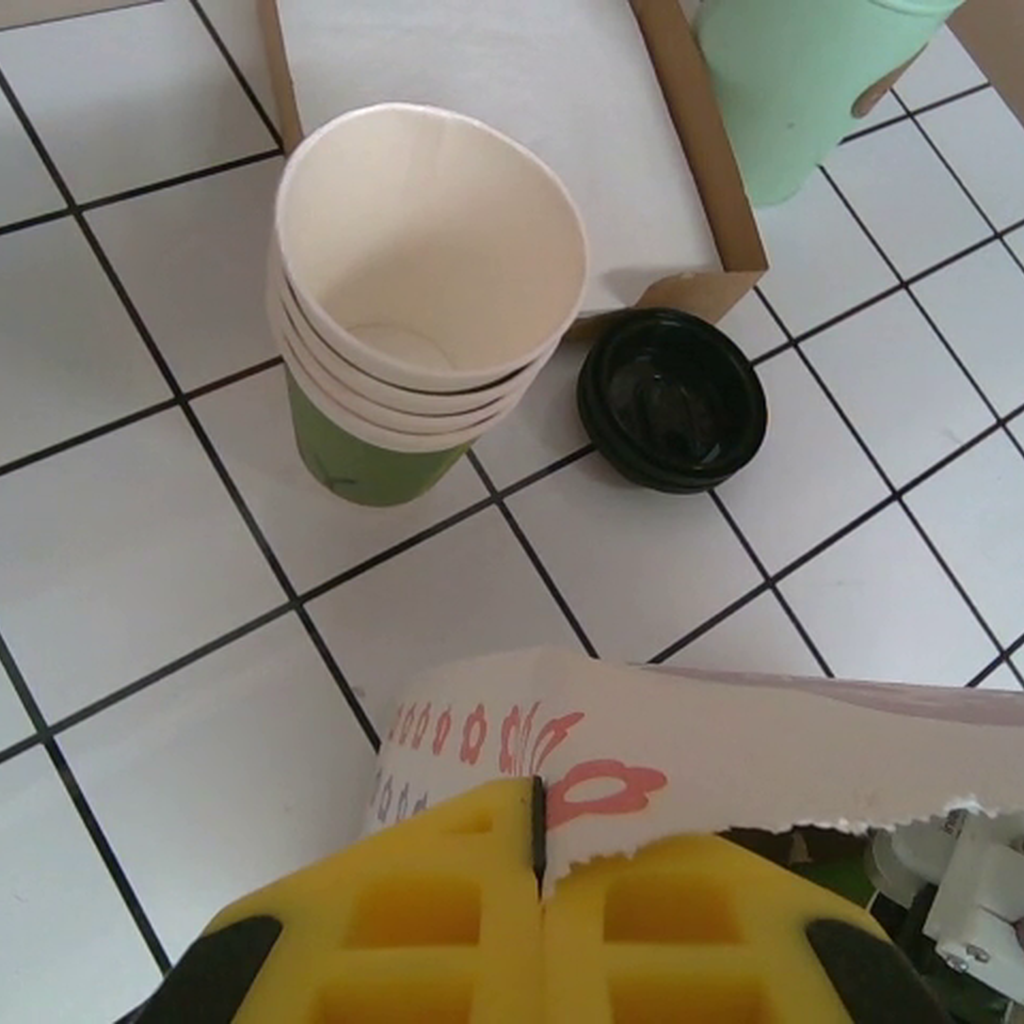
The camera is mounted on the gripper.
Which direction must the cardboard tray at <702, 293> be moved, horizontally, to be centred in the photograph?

left

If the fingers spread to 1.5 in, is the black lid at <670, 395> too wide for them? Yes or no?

Yes

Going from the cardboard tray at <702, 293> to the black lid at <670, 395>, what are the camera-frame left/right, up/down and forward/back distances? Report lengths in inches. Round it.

1 left; 2 down; 0 forward

